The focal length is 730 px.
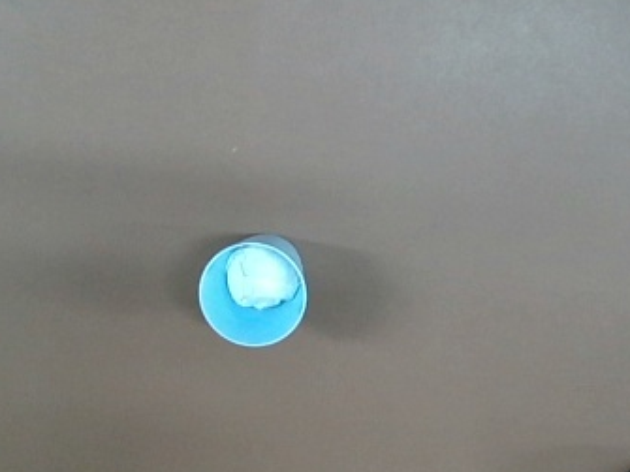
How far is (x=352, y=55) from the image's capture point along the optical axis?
1.829 ft

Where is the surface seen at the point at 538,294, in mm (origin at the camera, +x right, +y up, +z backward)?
(182, -47, -582)

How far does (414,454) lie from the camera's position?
62.0cm

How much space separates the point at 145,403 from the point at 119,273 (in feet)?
0.378

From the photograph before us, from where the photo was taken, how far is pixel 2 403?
25.27 inches

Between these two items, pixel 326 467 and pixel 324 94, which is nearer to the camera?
pixel 324 94

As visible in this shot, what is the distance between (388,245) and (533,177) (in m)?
0.127

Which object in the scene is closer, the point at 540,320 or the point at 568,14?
the point at 568,14

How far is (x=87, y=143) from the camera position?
0.589m

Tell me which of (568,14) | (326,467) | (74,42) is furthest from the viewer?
(326,467)

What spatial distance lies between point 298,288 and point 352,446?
0.155m

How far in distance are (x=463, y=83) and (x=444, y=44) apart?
0.033m

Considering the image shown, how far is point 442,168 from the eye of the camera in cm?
56.9

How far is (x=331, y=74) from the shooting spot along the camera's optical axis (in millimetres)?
562

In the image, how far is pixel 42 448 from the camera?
648mm

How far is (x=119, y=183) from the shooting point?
594 millimetres

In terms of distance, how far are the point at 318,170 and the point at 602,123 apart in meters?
0.225

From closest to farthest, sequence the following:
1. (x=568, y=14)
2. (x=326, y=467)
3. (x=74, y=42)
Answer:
(x=568, y=14) → (x=74, y=42) → (x=326, y=467)

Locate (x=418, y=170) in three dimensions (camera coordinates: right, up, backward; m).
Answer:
(0.082, 0.052, -0.571)

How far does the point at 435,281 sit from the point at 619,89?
0.680 feet

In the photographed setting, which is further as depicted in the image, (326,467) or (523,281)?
(326,467)

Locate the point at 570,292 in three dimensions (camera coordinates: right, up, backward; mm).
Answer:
(208, -46, -580)

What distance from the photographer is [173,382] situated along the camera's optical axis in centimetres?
62.5
